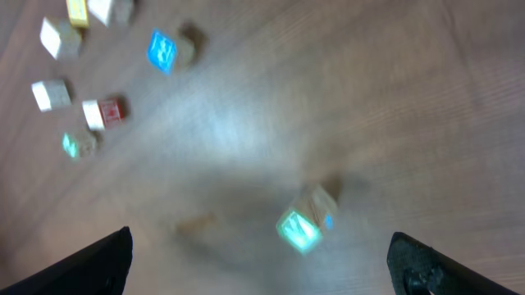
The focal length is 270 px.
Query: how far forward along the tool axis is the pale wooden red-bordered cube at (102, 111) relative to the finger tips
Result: about 9.8 in
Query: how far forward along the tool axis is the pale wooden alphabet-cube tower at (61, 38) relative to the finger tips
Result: about 10.7 in
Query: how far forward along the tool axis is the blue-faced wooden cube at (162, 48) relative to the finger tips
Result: about 8.0 in
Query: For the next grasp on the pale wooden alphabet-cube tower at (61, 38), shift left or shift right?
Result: left
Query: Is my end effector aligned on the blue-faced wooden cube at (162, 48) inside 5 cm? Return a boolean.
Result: false
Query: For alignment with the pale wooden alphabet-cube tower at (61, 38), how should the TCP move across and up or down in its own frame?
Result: left: 9.6 in, up: 2.3 in
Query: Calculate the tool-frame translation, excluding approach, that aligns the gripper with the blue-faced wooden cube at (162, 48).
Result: left: 3.8 in, up: 2.0 in
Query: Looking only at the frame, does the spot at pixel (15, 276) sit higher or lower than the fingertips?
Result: lower
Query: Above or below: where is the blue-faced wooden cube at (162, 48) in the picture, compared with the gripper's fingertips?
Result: above
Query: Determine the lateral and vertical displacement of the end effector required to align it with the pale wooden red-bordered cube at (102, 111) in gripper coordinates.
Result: left: 7.9 in, down: 1.0 in
